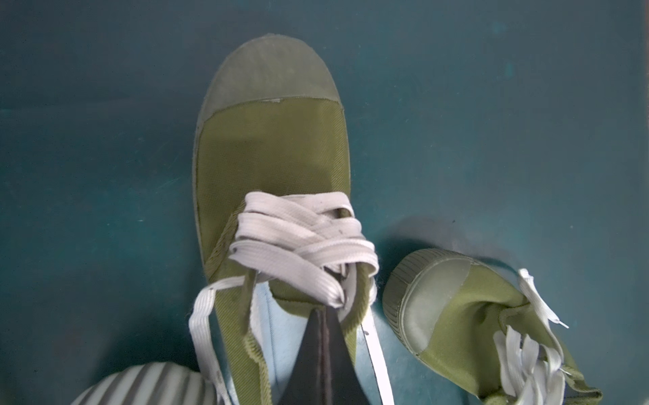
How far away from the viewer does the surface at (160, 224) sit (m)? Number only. 0.151
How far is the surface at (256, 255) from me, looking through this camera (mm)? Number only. 93
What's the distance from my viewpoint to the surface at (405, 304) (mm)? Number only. 174
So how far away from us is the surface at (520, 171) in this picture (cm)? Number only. 25.9
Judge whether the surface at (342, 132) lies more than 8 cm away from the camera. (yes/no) Yes.
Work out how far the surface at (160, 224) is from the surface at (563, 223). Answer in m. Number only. 0.446
